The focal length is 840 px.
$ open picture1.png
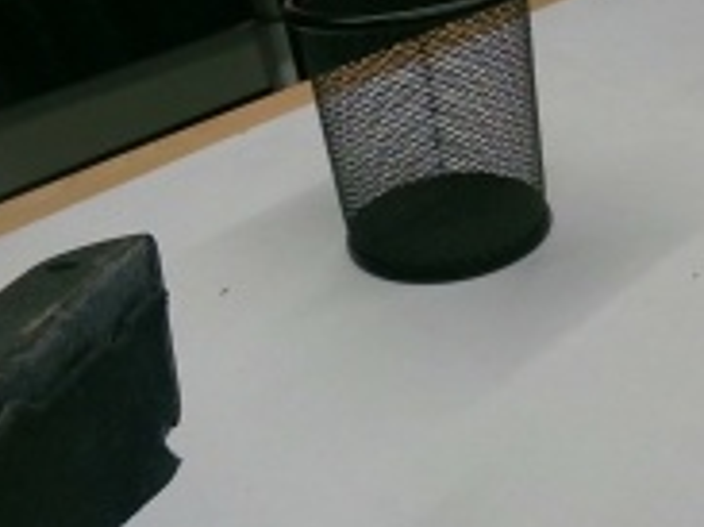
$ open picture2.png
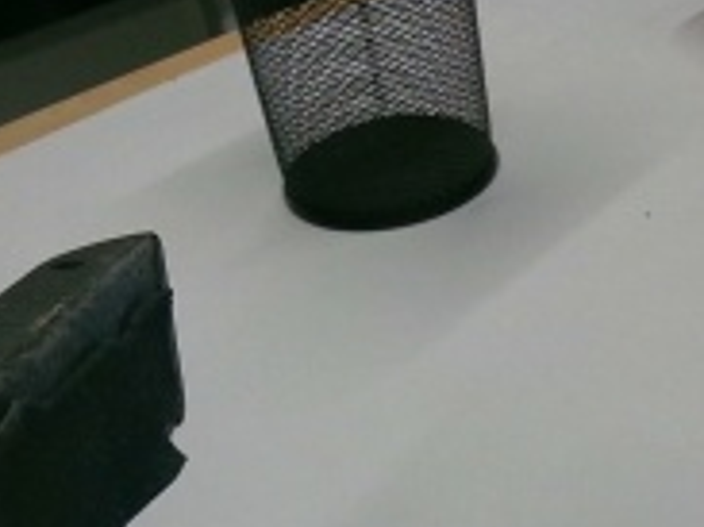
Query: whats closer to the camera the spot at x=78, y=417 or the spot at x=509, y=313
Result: the spot at x=78, y=417
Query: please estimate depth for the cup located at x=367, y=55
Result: 0.267 m
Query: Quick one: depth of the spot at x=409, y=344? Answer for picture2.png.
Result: 0.242 m
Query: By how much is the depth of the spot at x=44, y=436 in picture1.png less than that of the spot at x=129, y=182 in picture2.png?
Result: 0.299 m
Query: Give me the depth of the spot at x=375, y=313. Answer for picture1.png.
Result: 0.301 m
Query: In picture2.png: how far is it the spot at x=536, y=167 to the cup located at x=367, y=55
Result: 0.086 m
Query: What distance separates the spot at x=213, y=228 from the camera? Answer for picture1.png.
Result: 0.392 m
